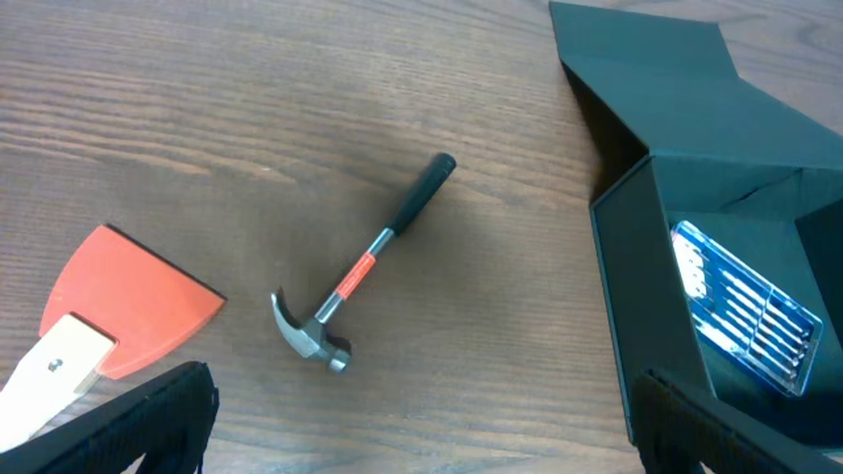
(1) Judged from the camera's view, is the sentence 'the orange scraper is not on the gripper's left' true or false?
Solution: False.
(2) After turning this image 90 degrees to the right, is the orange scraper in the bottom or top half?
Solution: Top.
